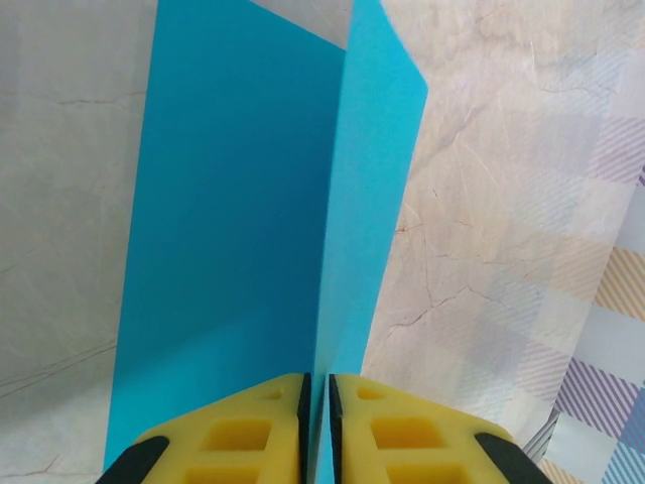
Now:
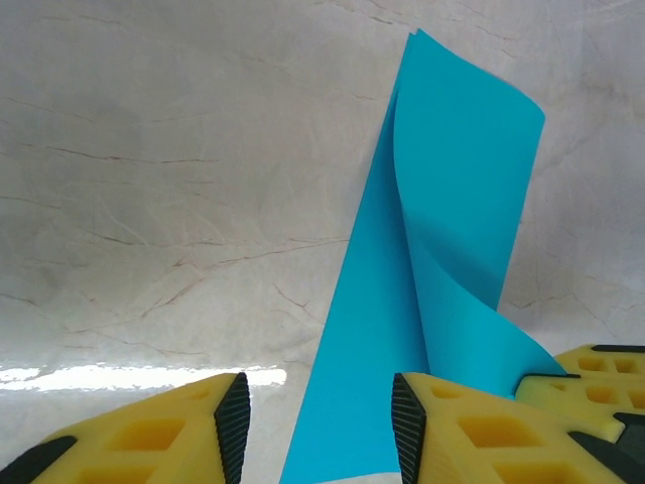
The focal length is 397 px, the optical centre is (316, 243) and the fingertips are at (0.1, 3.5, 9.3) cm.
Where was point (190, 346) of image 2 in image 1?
out of view
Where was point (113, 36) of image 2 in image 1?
out of view
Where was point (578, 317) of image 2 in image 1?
[475, 307]
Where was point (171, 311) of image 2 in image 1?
out of view
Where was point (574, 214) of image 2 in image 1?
[469, 200]
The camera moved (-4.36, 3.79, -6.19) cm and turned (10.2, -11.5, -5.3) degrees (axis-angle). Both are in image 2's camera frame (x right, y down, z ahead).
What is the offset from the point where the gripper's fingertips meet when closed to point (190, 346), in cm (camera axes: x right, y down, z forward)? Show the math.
Same point in image 1: out of view, so can't triangulate
Depth ≈ 13.2 cm
Right of the camera = (x − centre x) × depth ÷ focal length = (190 − 316) × 13.2 ÷ 397 = -4.2 cm
Down from the camera = (y − centre y) × depth ÷ focal length = (346 − 243) × 13.2 ÷ 397 = 3.4 cm
From the fingertips = (right, down, depth) − fingertips = (-4.2, 3.4, 13.2) − (0.1, 3.5, 9.3) = (-4.3, -0.1, 3.9) cm
Is that point where the fingertips would close? no
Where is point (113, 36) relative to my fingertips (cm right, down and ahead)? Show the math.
Same point in image 1: out of view, so can't triangulate
Depth ≈ 10.3 cm
Right of the camera = (x − centre x) × depth ÷ focal length = (113 − 316) × 10.3 ÷ 397 = -5.3 cm
Down from the camera = (y − centre y) × depth ÷ focal length = (36 − 243) × 10.3 ÷ 397 = -5.4 cm
From the fingertips = (right, down, depth) − fingertips = (-5.3, -5.4, 10.3) − (0.1, 3.5, 9.3) = (-5.4, -8.9, 1.0) cm
Is that point where the fingertips would close? no
